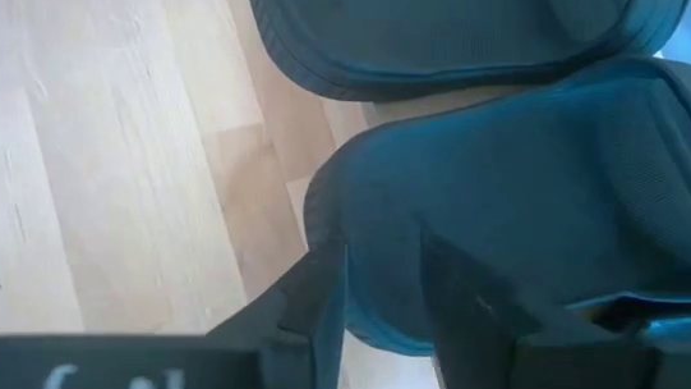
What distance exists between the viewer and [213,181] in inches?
11.25

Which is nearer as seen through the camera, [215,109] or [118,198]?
[118,198]

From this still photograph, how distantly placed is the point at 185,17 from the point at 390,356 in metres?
0.288

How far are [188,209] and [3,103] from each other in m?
0.128

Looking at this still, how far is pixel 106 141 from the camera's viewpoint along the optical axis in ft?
0.883

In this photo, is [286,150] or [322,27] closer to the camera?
[322,27]

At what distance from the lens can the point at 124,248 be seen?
25.9cm

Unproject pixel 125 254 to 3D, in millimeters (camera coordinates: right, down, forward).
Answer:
(-137, 37, 259)

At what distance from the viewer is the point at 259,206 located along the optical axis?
0.292 metres

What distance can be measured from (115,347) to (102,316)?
254 mm

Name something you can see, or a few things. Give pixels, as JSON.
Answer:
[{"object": "black slide", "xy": [542, 200]}]

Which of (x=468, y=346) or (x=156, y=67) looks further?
(x=156, y=67)

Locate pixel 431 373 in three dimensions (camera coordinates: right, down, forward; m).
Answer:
(0.062, 0.130, 0.304)

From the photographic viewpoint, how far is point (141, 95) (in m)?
0.282

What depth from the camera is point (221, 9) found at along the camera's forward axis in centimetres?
31.5

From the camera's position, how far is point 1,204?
0.243m

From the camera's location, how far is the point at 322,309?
6.9 centimetres

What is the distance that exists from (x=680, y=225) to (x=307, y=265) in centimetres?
14.7
